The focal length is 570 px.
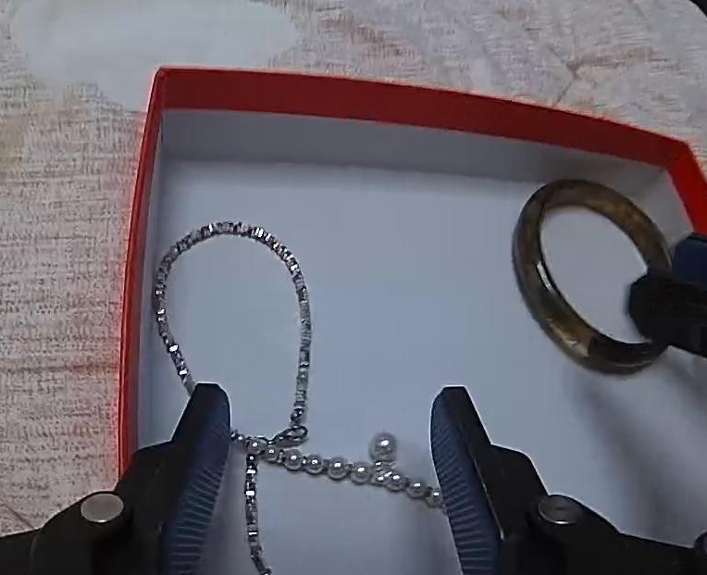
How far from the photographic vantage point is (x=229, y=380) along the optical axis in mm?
151

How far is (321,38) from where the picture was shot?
213 mm

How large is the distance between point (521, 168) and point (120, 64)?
15.2 cm

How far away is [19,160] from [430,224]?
0.453 ft

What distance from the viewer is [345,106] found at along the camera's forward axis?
0.169m

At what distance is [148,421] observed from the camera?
136mm

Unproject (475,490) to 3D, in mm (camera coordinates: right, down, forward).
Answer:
(20, 33, 87)

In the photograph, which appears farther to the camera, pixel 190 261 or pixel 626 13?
pixel 626 13

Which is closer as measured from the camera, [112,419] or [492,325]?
[112,419]

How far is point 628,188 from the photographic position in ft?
0.713

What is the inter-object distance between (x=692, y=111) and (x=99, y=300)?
284mm

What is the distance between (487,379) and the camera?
0.573ft

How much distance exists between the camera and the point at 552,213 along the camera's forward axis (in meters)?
0.206

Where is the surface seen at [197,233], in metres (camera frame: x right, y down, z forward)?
(-0.047, -0.016, 0.167)

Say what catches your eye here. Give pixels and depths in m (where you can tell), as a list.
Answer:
- red-rimmed box (391, 96): 0.169 m
- brown bangle (590, 286)

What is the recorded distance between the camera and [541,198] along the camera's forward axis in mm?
201

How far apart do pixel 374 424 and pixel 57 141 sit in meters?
0.131

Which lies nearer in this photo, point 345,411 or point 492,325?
point 345,411
